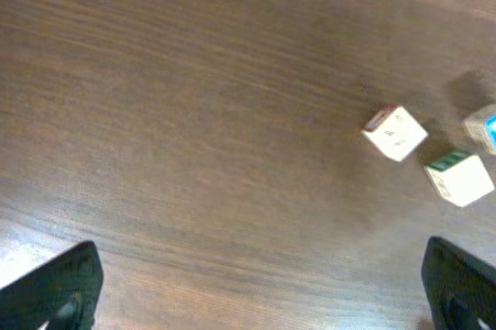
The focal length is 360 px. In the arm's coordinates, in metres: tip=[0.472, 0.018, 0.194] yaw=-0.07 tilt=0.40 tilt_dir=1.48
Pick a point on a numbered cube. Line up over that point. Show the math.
Numbered cube: at (394, 131)
Spot straight below the gripper: (261, 160)
Gap right in the picture ~ 0.098 m
Gap up in the picture ~ 0.027 m
Picture right, in the arm's axes = (cos(yaw), sin(yaw)) = (cos(-0.07), sin(-0.07)) = (0.998, -0.070)
Picture up, in the arm's axes = (-sin(yaw), cos(yaw)) = (0.070, 0.998)
Move = gap right * picture right + gap up * picture up = 0.098 * (0.998, -0.070) + 0.027 * (0.070, 0.998) = (0.100, 0.020) m
Target = tip + move = (0.472, 0.018) + (0.100, 0.020) = (0.572, 0.038) m
Length of the move = sqrt(0.100**2 + 0.020**2) = 0.102 m
Lined up before the move (within 0.02 m)? 0.102 >= 0.02, so no
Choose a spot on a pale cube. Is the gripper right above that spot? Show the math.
Pale cube: at (458, 174)
Spot straight below the gripper: (261, 160)
Gap right in the picture ~ 0.148 m
Gap up in the picture ~ -0.005 m
Picture right, in the arm's axes = (cos(yaw), sin(yaw)) = (cos(-0.07), sin(-0.07)) = (0.998, -0.070)
Picture up, in the arm's axes = (-sin(yaw), cos(yaw)) = (0.070, 0.998)
Move = gap right * picture right + gap up * picture up = 0.148 * (0.998, -0.070) + (-0.005) * (0.070, 0.998) = (0.147, -0.015) m
Target = tip + move = (0.472, 0.018) + (0.147, -0.015) = (0.619, 0.003) m
Length of the move = sqrt(0.147**2 + (-0.015)**2) = 0.148 m
Lined up (within 0.02 m)? 0.148 >= 0.02, so no
